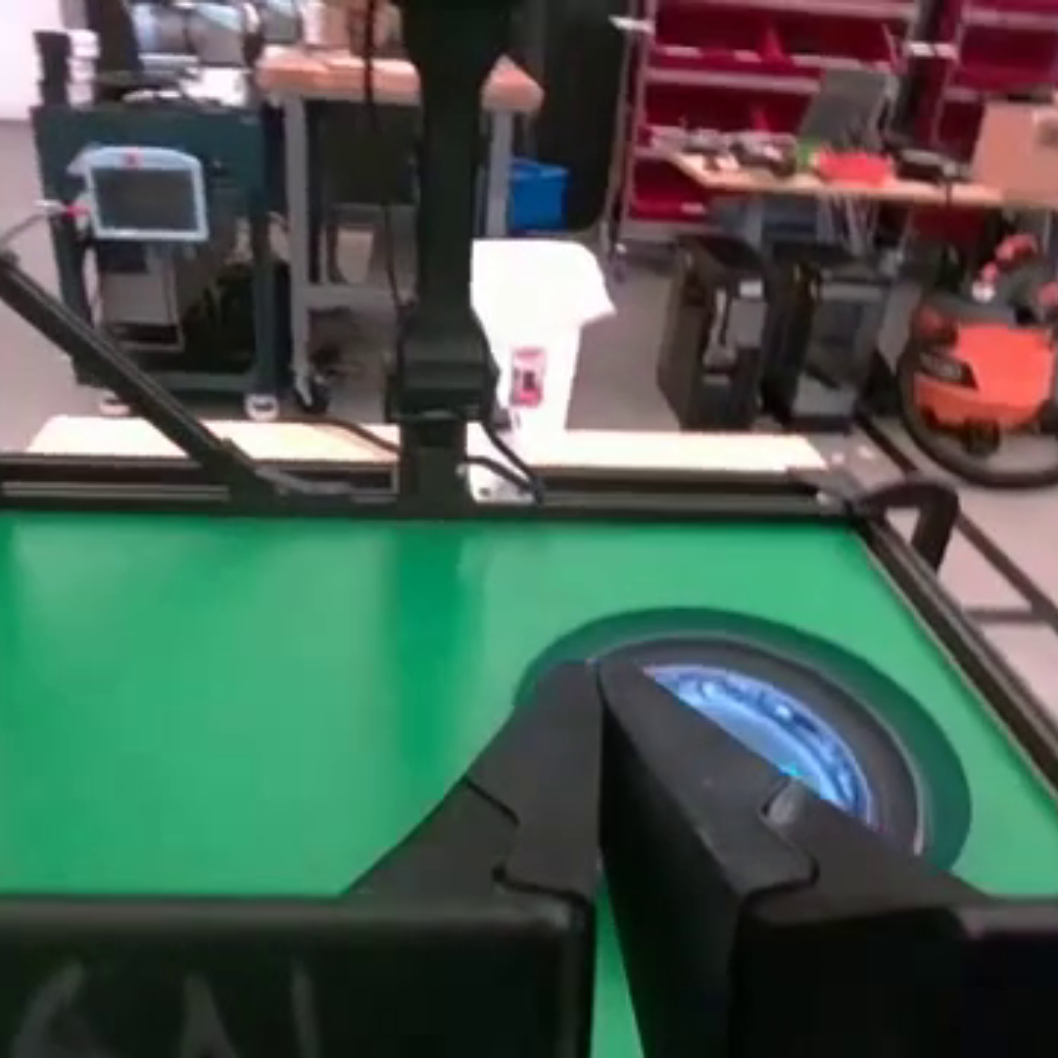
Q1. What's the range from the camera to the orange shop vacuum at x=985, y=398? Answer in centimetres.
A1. 289.0 centimetres

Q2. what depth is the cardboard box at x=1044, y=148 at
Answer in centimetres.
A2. 277.8 centimetres

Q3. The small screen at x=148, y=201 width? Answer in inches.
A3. 9.4 inches

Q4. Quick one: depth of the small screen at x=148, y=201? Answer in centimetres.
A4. 247.4 centimetres

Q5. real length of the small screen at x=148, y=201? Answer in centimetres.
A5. 36.0 centimetres

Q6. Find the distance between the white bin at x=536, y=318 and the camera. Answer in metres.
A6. 2.360 metres

